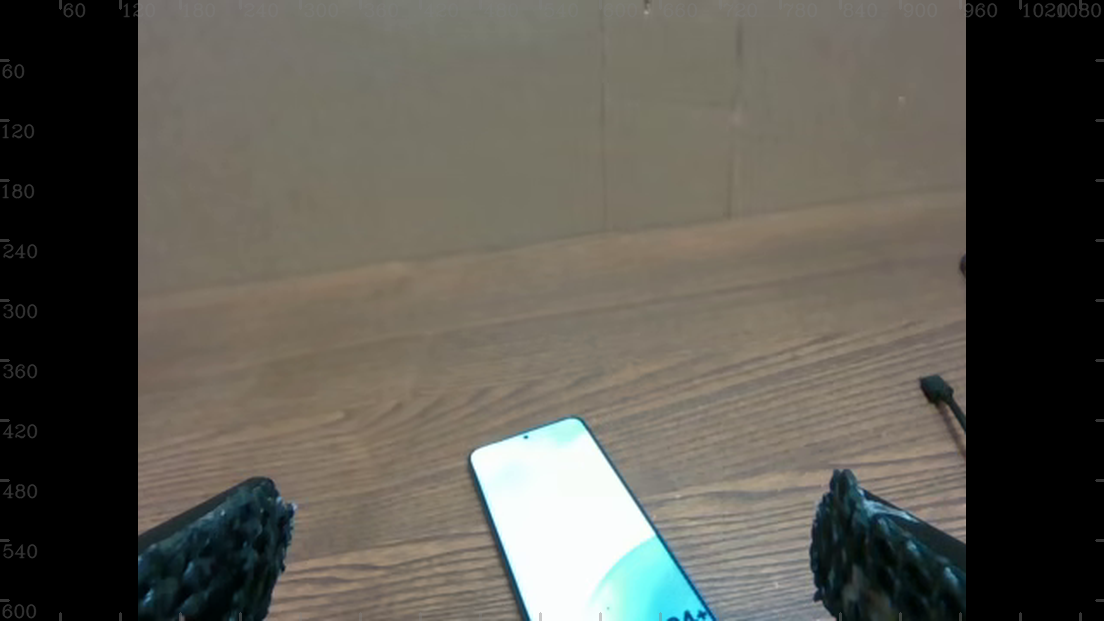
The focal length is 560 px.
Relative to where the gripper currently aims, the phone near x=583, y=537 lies 1.3 centimeters to the right and 15.2 centimeters down.
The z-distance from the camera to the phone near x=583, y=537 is 27.9 centimeters.
